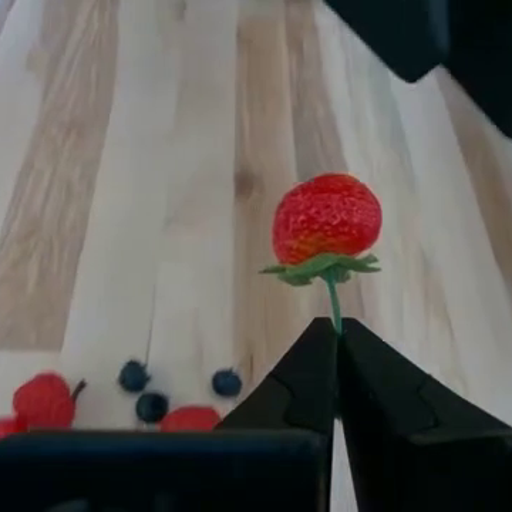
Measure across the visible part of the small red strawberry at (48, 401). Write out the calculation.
True span ≈ 2.6 cm
Edges: (16, 392), (74, 409)
Apparent span = √((74 - 16)² + (409 - 392)²) = 60 px
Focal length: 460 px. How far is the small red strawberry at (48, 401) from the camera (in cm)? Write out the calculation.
Depth = focal length · true span / apparent span = 460 · 2.6 / 60 = 19.9 cm
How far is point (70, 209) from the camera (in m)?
0.276
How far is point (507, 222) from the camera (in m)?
0.328
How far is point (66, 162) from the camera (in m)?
0.293
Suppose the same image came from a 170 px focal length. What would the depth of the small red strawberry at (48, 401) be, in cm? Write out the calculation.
Depth = focal length · true span / apparent span = 170 · 2.6 / 60 = 7.4 cm
